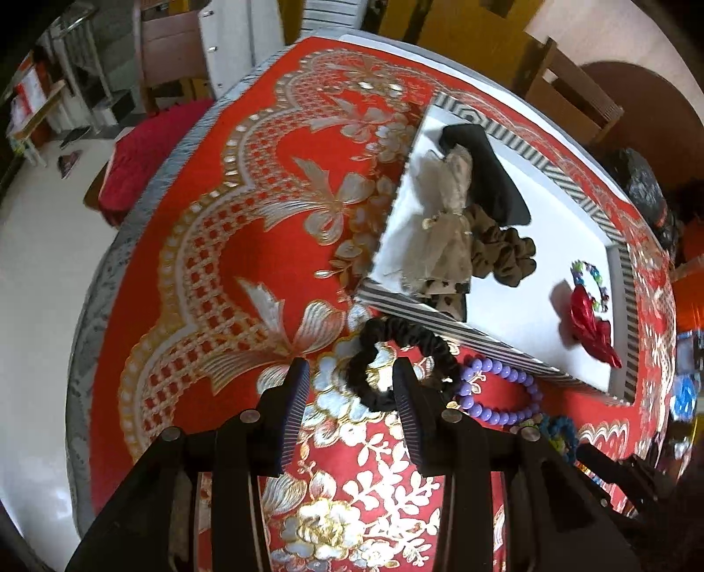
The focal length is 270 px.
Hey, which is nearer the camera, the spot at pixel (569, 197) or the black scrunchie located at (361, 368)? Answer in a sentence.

Of the spot at pixel (569, 197) and the black scrunchie located at (361, 368), the shallower in depth is the black scrunchie located at (361, 368).

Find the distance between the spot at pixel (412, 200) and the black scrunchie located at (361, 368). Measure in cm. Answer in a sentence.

The estimated distance from the black scrunchie located at (361, 368) to the spot at pixel (412, 200) is 12.6 centimeters.

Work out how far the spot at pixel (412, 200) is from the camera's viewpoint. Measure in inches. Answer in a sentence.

The camera sees the spot at pixel (412, 200) at a depth of 7.5 inches.

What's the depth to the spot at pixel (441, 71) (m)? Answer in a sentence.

In this image, the depth of the spot at pixel (441, 71) is roughly 0.296 meters.

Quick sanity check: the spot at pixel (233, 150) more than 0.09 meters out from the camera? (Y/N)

Y

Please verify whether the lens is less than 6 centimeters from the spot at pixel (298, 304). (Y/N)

N

